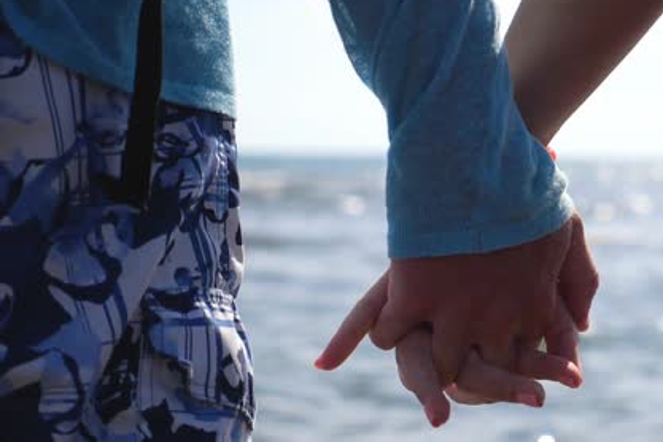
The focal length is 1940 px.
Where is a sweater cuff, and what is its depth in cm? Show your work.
Position in the image: (482, 234)
Edges: (388, 252), (573, 213)
Size in the image = √((573 - 388)² + (252 - 213)²) = 189 px
Actual size ≈ 10.5 cm
Distance = focal length × actual size / size in the image = 1940 × 10.5 / 189 = 107.8 cm
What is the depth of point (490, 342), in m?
1.14
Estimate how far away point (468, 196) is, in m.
1.07
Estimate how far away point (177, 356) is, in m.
0.96
